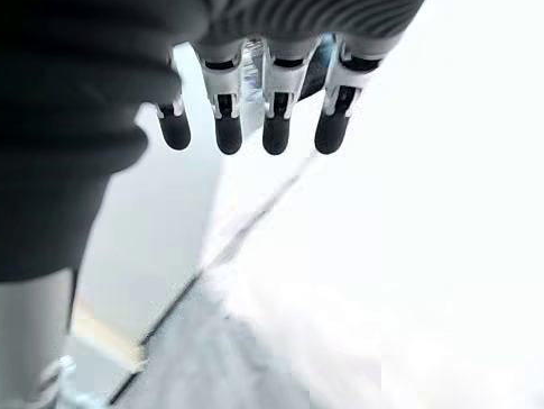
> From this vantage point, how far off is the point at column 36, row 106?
5.6 cm
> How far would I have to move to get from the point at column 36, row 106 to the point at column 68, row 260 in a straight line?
3.8 cm
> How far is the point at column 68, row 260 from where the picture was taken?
7.8 cm
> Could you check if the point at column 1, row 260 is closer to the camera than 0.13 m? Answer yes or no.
yes
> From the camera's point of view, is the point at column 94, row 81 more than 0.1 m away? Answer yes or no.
no
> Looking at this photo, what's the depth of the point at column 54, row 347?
9.2 cm
